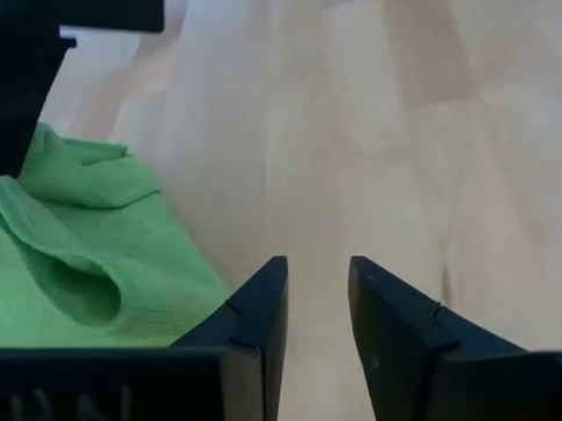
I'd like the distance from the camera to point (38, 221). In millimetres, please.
Approximately 185 millimetres.

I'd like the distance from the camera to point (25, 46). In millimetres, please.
Approximately 174 millimetres.

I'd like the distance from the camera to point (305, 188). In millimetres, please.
Approximately 241 millimetres.

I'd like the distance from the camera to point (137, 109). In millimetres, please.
Approximately 332 millimetres.

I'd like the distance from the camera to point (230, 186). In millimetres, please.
Approximately 259 millimetres.

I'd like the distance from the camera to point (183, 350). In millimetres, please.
Approximately 37 millimetres.

